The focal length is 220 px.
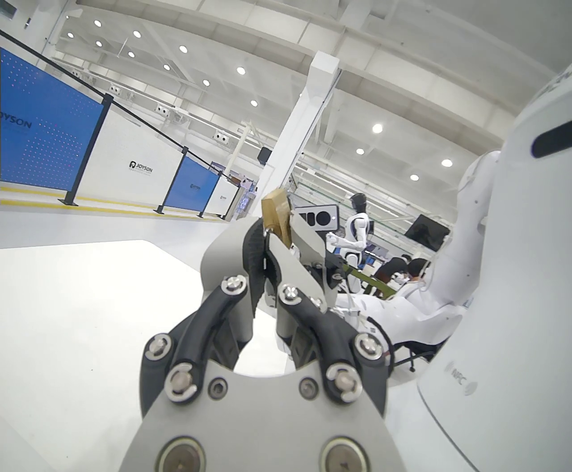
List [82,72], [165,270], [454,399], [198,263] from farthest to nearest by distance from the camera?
[82,72] > [198,263] > [165,270] > [454,399]

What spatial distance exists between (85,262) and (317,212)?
1.746 feet

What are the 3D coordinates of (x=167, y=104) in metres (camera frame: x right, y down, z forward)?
(-3.244, -4.201, 6.504)

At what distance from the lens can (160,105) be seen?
6.545 m

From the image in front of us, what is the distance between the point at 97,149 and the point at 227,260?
2.782 m

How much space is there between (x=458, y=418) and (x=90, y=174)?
2960 mm

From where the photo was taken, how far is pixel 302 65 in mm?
4823

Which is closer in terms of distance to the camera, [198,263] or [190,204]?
[198,263]

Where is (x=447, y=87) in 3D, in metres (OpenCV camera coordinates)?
(3.639, -3.123, 4.087)

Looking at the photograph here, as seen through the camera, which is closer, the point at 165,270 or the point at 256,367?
the point at 256,367

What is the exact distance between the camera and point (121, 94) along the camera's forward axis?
656.1cm

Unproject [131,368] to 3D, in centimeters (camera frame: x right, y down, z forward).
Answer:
(-21.1, 19.7, 30.9)

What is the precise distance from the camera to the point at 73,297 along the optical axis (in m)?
0.369

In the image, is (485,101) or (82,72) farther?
(82,72)

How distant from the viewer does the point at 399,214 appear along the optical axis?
659.9cm

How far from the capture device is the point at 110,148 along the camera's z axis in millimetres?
2205

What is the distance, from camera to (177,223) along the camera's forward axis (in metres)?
3.306

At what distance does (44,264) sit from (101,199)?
256.2cm

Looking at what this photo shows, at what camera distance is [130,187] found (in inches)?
106.35

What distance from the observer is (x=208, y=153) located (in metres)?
6.890

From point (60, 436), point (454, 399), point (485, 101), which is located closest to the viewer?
point (454, 399)

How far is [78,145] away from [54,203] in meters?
0.586

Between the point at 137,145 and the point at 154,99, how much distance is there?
5542 mm
